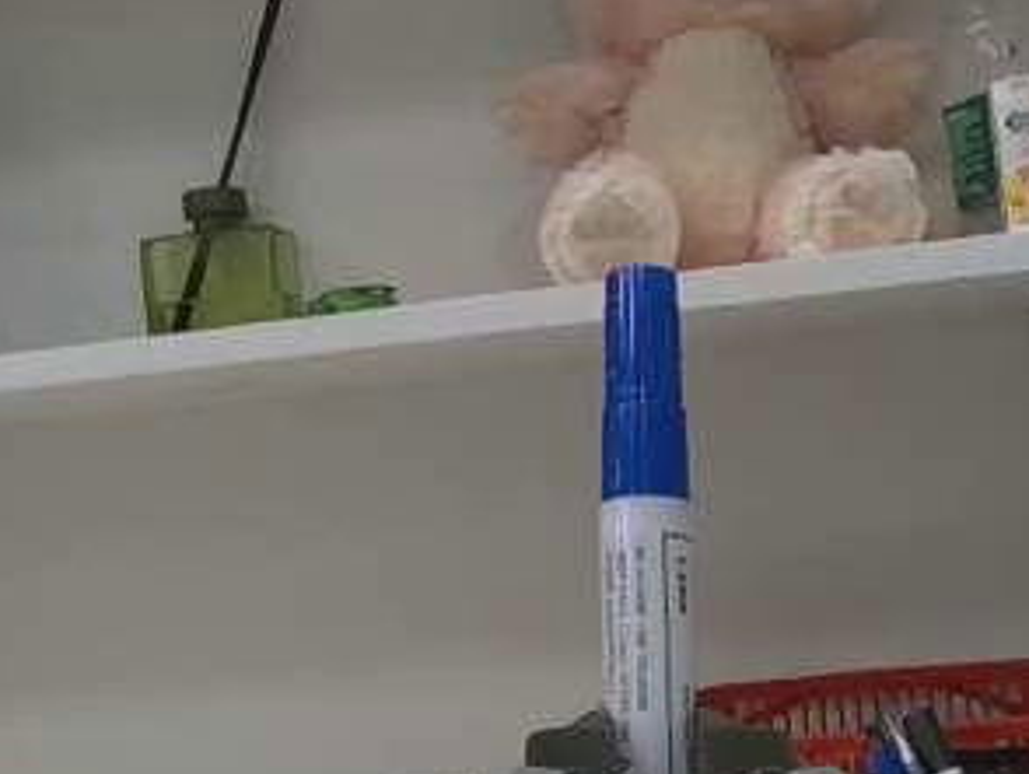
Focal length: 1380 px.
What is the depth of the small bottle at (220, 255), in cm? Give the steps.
Physical size ≈ 9.5 cm
Edges: (143, 265), (296, 246)
Size in pixels = √((296 − 143)² + (265 − 246)²) = 154 px
Depth = focal length × physical size ÷ size in pixels = 1380 × 9.5 ÷ 154 = 85.1 cm
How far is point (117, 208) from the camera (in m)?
0.890
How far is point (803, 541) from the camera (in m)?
0.837
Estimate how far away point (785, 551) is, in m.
0.838
